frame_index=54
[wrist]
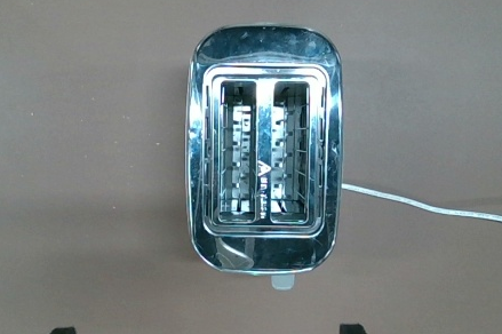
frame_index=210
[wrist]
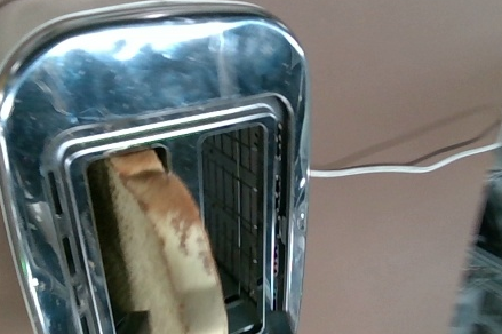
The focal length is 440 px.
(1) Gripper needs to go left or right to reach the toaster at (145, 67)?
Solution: left
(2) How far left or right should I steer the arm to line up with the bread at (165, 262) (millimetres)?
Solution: left by 19 mm
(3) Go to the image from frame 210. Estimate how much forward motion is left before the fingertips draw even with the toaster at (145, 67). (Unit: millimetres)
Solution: 26 mm
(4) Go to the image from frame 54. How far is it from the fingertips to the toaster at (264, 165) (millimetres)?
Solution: 283 mm
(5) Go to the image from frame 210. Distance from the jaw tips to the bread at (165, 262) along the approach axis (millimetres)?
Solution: 18 mm
